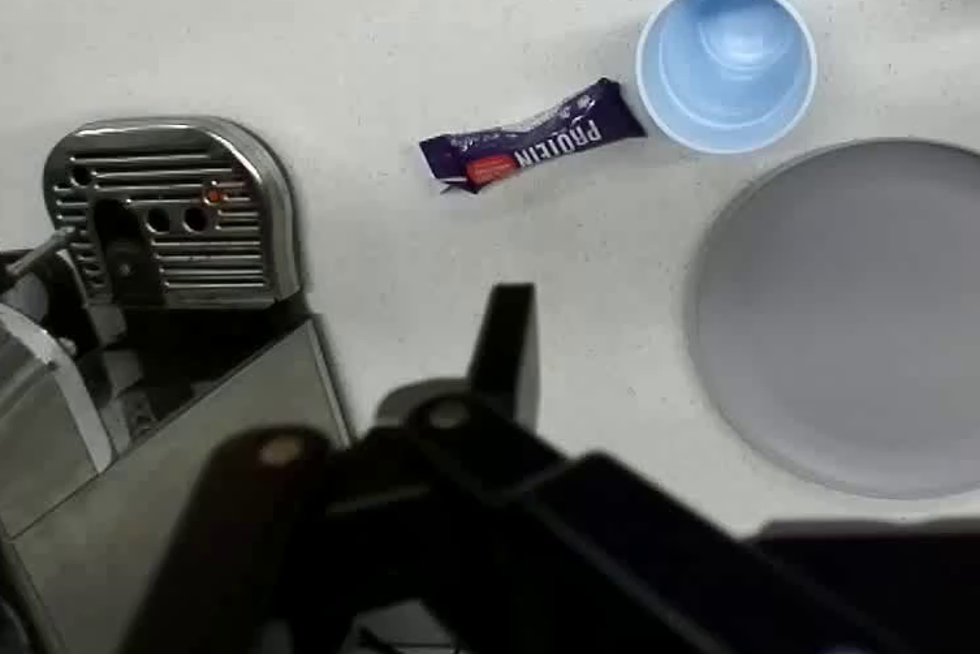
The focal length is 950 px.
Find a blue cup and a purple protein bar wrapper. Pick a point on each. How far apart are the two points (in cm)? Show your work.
Blue cup: at (725, 52), depth ≈ 54.5 cm
Purple protein bar wrapper: at (482, 156), depth ≈ 62.2 cm
Offset across the image ≈ 15.9 cm
Depth offset = 62.2 - 54.5 = 7.7 cm
Distance = √(offset across the image² + depth offset²) = √(15.9² + 7.7²) = 17.7 cm
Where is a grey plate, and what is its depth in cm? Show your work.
Position in the image: (886, 254)
Edge pixels: (850, 490), (922, 143)
Size in the image = √((922 - 850)² + (490 - 143)²) = 354 px
Real size ≈ 24.6 cm
Distance from the camera = focal length · real size / size in the image = 950 · 24.6 / 354 = 66.0 cm
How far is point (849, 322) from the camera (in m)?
0.64
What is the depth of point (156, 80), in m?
0.68
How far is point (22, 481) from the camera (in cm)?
46.3
